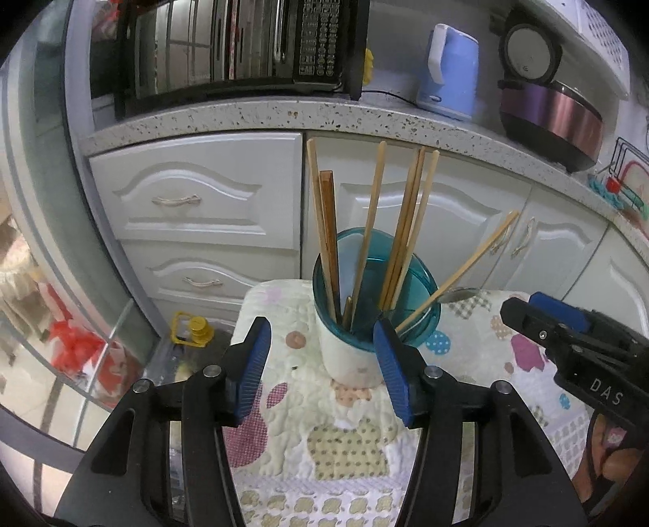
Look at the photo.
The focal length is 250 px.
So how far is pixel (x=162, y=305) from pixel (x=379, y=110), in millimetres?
715 millimetres

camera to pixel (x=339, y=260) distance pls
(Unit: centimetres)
23.6 centimetres

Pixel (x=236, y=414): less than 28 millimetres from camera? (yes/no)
no

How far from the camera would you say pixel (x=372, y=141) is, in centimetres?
32.7 centimetres

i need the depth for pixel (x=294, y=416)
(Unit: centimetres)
23.1 centimetres

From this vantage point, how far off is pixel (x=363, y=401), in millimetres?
250 millimetres

